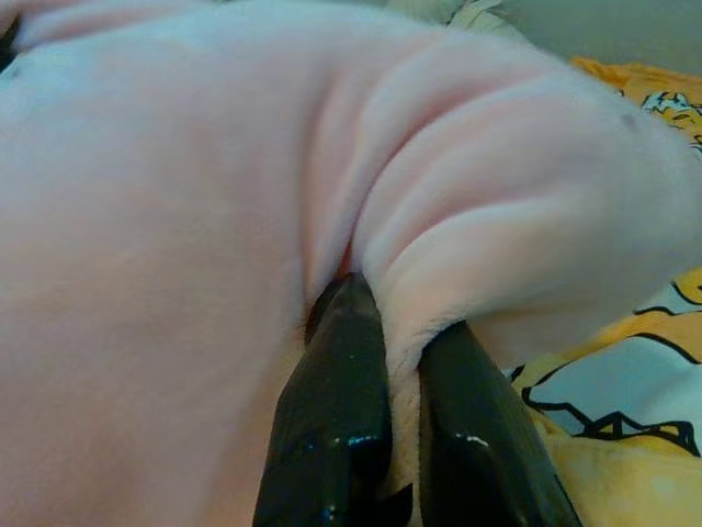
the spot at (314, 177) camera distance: 10.1 centimeters
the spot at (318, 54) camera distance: 10.7 centimeters
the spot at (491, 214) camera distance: 7.5 centimeters
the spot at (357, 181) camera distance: 9.8 centimeters
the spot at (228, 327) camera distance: 8.5 centimeters
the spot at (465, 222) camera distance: 7.6 centimeters
